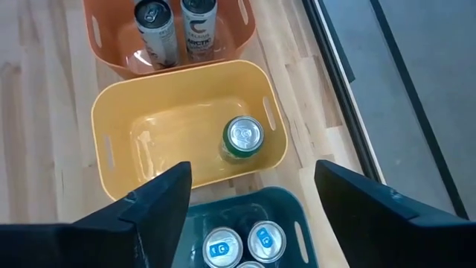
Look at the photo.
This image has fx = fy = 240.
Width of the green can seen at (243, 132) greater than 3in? nope
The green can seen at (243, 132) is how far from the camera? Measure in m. 0.363
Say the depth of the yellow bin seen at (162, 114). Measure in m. 0.473
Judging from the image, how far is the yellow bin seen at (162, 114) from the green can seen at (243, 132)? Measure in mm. 193
